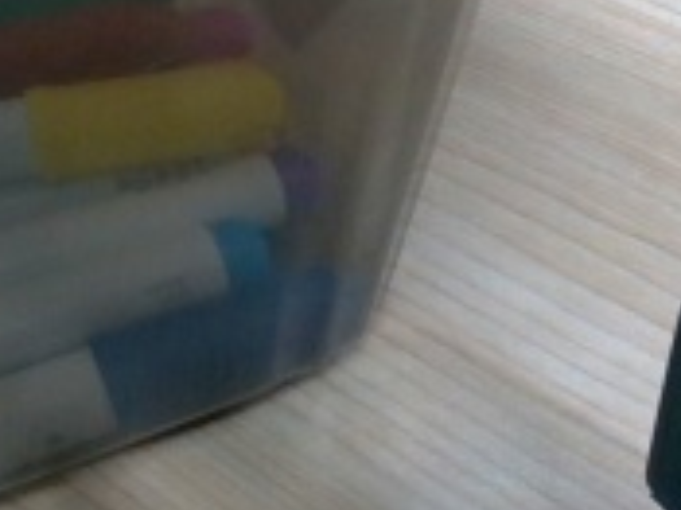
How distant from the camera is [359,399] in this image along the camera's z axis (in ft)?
0.503

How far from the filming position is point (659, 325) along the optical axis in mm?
170

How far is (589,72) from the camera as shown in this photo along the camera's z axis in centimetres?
22.4

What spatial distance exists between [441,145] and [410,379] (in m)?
0.067

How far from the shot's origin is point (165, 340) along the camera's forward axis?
0.429 ft

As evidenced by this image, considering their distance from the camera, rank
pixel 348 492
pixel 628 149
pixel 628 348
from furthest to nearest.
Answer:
pixel 628 149, pixel 628 348, pixel 348 492

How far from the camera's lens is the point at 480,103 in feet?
0.701

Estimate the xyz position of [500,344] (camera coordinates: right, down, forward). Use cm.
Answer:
(2.9, 1.7, 16.4)

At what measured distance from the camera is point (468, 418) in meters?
0.152

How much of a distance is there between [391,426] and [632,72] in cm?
12.4

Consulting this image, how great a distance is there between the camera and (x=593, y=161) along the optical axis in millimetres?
201

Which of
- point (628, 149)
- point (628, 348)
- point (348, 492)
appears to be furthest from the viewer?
point (628, 149)

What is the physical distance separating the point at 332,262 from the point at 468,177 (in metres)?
0.067

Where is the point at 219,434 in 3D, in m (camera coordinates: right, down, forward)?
(-0.021, 0.031, 0.146)

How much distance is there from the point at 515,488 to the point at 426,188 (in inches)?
2.86

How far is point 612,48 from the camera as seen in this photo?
0.232m

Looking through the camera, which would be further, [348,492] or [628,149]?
[628,149]

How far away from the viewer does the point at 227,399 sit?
0.147m

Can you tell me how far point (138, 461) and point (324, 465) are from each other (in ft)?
0.105

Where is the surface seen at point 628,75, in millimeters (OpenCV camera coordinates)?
(70, -44, 224)

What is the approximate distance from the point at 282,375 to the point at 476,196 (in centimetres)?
6.6
